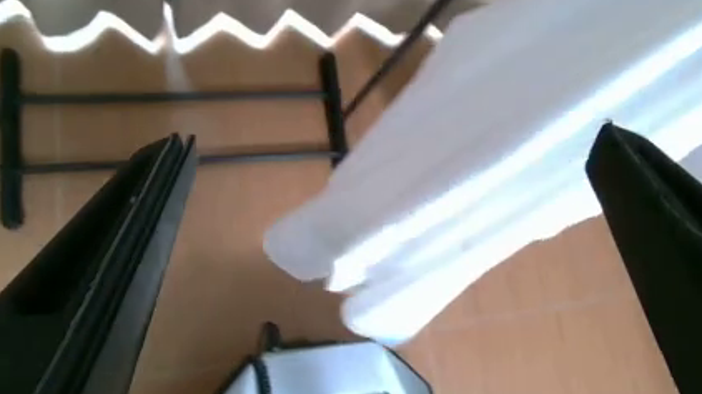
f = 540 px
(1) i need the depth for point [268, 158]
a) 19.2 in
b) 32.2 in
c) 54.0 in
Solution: c)
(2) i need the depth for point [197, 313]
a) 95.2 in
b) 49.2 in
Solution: b)
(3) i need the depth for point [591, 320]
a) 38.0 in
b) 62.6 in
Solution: b)
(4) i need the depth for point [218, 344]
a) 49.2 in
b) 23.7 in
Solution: a)
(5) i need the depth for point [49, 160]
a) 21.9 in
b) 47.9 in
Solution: b)
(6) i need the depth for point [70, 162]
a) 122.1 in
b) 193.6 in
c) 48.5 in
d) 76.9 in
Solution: c)
